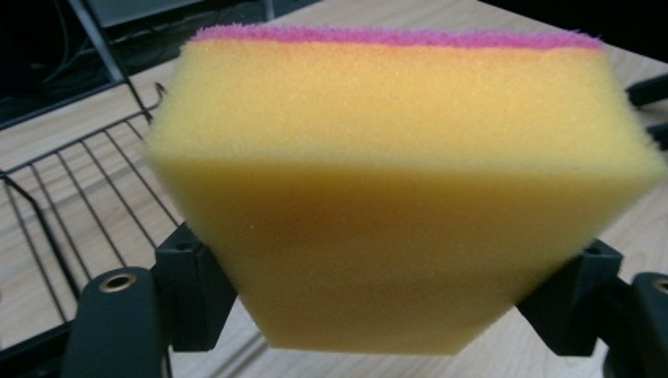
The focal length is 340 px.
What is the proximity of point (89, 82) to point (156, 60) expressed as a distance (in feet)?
0.950

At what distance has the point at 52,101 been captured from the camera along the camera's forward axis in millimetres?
1350

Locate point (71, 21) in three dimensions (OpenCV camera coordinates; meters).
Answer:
(-1.076, -0.689, 1.390)

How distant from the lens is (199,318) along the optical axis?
72 millimetres

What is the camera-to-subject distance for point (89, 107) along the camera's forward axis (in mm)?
340

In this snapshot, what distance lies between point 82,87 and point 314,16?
55.34 inches

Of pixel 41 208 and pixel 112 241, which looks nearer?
pixel 112 241

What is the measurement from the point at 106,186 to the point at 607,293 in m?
0.319

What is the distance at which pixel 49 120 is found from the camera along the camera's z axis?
1.084 ft

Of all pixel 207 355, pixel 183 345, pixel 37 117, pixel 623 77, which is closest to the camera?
pixel 183 345

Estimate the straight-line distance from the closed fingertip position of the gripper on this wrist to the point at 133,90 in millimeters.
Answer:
261

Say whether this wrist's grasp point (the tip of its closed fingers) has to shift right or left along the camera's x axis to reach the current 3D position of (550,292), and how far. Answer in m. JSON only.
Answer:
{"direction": "right", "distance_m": 0.039}

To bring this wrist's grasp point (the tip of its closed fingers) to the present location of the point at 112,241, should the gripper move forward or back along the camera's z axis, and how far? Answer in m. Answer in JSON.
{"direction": "forward", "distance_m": 0.129}

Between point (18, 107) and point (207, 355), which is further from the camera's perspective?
point (18, 107)

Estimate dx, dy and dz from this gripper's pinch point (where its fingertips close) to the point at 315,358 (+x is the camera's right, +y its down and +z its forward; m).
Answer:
(-0.020, 0.089, 0.081)

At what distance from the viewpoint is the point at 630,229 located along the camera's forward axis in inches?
9.69

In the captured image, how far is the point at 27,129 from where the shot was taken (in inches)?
12.69

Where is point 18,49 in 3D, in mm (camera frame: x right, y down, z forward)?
(-1118, -494, 1203)

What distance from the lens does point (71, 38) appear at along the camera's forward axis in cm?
142.9

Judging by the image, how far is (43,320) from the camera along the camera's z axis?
20.9 cm

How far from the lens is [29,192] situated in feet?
0.896

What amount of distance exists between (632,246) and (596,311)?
229mm

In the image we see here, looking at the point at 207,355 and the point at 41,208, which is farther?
the point at 41,208

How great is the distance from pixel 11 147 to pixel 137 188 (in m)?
0.141

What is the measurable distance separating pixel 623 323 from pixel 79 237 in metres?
0.301

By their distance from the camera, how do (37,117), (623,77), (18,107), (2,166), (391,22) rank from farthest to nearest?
(18,107)
(391,22)
(623,77)
(37,117)
(2,166)

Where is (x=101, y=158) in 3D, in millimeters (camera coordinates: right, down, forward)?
(-204, -27, 297)
